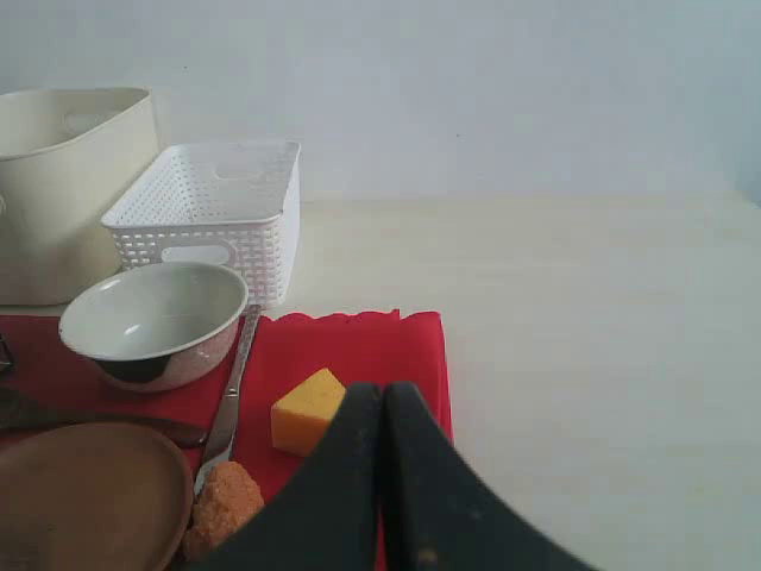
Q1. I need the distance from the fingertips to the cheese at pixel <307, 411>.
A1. roughly 23.1 centimetres

